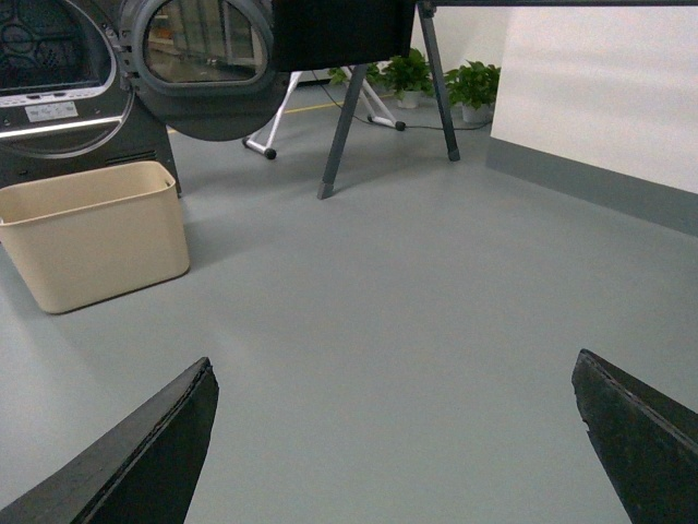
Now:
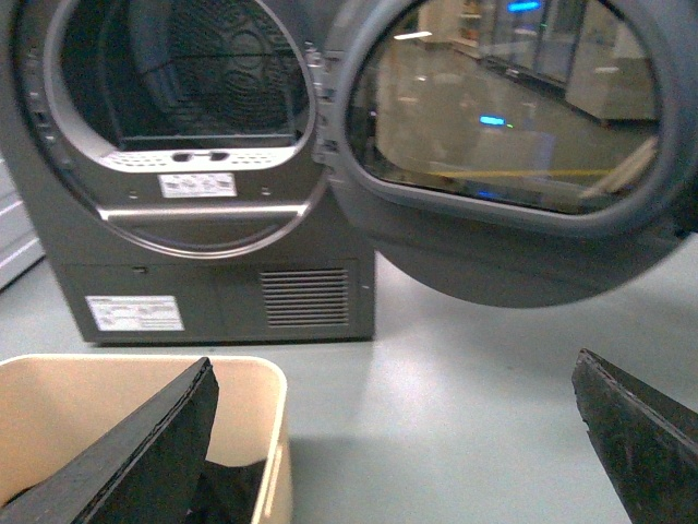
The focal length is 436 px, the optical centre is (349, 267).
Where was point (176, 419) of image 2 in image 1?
on the gripper
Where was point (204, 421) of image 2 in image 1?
on the gripper
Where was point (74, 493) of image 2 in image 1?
on the gripper
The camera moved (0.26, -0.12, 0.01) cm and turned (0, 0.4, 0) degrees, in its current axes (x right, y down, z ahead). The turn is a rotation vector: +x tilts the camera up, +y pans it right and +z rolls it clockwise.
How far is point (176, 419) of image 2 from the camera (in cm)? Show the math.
Same point in image 1: it moves with the camera, so can't triangulate
Depth ~ 7.9 cm
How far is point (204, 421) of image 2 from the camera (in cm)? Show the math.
Same point in image 1: it moves with the camera, so can't triangulate
Depth ~ 9.2 cm
